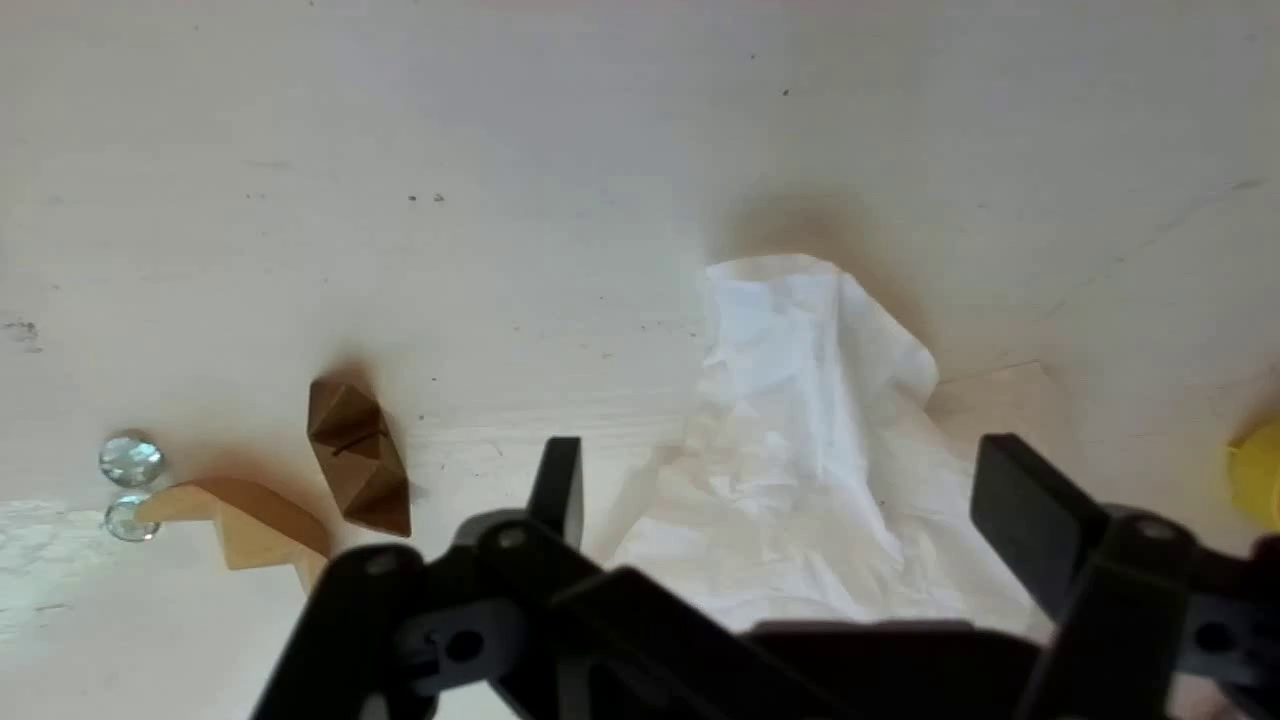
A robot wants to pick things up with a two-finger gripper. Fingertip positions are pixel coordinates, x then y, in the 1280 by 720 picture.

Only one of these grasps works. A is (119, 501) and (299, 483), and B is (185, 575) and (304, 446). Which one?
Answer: B

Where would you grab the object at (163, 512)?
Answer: [[215, 564], [281, 469]]

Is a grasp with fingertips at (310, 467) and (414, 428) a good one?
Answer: Yes

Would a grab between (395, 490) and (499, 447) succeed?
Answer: No

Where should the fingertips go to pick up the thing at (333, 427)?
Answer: [[309, 469], [420, 436]]

